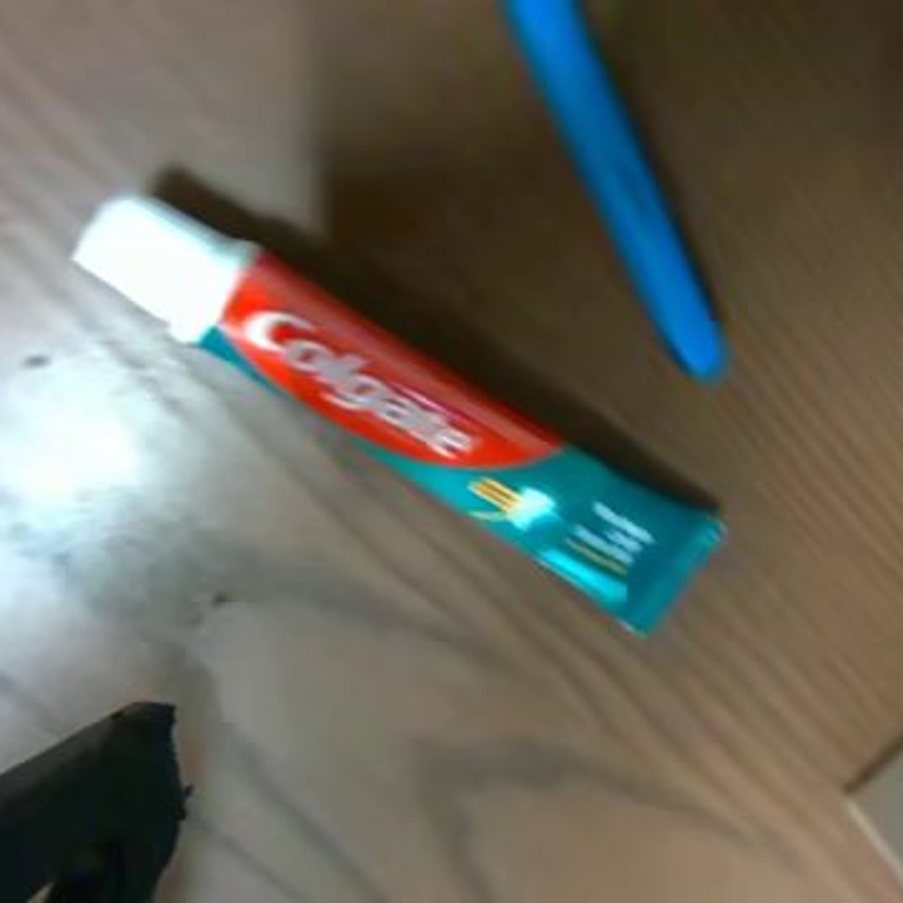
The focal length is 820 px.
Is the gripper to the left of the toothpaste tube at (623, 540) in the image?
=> Yes.
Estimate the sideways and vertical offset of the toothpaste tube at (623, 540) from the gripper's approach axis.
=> 17 millimetres to the right, 30 millimetres down.
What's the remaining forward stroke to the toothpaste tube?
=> Approx. 92 millimetres.
